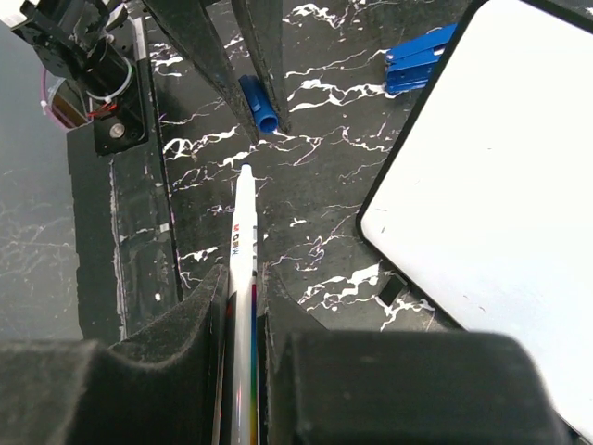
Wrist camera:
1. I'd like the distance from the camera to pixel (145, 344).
~7.3 cm
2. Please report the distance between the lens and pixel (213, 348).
~9.4 cm
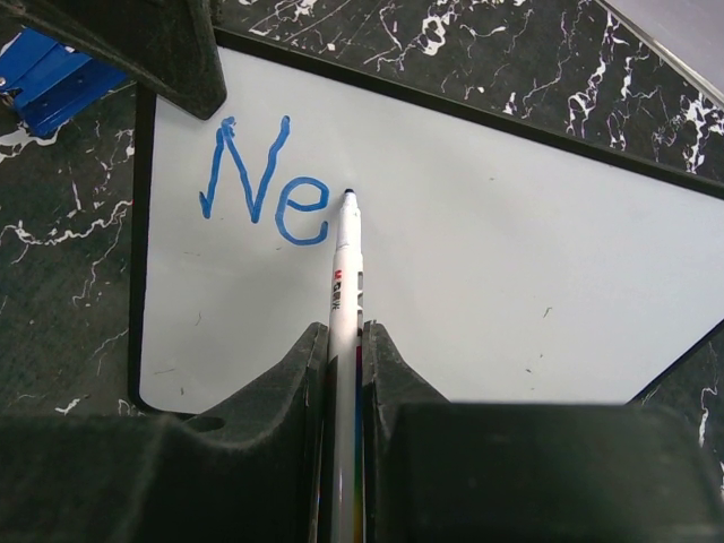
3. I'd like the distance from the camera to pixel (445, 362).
~26.1 cm
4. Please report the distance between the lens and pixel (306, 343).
~12.4 cm
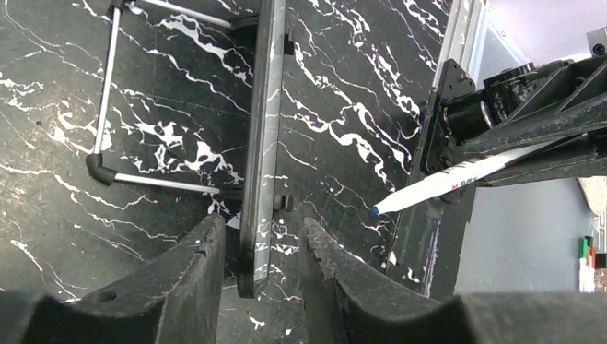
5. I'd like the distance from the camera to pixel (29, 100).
~25.8 cm
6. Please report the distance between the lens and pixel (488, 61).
~69.6 cm
